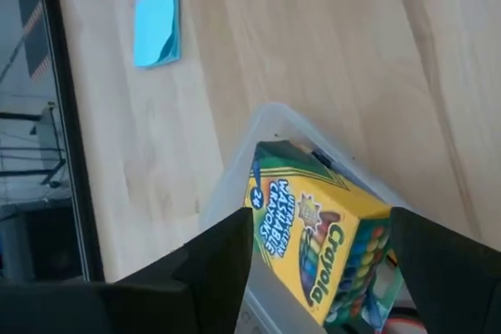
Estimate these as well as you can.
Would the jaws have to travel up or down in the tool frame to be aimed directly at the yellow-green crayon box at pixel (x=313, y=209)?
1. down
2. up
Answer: 1
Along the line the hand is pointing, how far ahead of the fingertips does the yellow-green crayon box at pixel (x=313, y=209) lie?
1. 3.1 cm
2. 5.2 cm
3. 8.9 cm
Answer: 2
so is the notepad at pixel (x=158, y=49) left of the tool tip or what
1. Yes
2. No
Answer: 1
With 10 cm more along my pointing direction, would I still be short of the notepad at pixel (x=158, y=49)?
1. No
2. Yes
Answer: 2
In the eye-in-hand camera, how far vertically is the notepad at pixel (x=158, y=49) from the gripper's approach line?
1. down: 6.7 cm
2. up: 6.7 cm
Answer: 2
